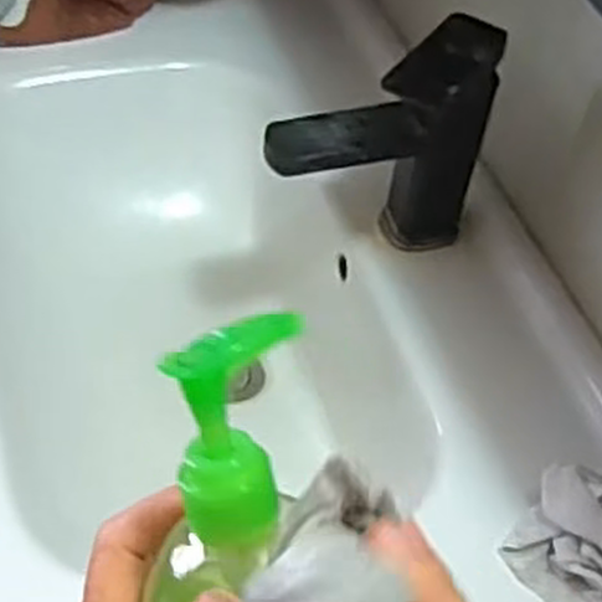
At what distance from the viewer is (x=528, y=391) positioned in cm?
70.7

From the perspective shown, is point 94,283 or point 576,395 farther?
point 94,283

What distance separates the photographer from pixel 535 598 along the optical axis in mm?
588

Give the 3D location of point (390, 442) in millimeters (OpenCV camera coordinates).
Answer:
(64, 103, 720)

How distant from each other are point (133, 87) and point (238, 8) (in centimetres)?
18.7

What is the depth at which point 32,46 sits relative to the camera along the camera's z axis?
35.70 inches

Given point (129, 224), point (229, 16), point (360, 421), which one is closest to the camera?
point (360, 421)

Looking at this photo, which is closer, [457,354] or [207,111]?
[457,354]

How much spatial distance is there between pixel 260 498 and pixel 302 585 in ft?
0.128

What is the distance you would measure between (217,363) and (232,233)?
653mm

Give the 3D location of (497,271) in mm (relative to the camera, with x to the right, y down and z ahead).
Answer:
(150, -21, 794)

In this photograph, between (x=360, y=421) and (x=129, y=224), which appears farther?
(x=129, y=224)

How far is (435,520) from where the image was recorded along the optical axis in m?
0.646

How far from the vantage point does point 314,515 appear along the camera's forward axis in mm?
275

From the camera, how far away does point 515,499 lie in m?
0.626

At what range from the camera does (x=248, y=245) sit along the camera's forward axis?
0.916 meters

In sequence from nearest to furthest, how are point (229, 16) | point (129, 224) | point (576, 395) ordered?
point (576, 395) < point (129, 224) < point (229, 16)

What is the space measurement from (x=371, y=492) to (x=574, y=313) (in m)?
0.495

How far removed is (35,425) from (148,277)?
0.810 ft

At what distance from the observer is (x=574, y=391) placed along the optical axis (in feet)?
2.296

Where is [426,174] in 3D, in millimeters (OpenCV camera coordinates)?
(88, -87, 735)

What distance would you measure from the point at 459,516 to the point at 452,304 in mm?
195

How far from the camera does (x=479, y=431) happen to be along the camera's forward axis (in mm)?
672
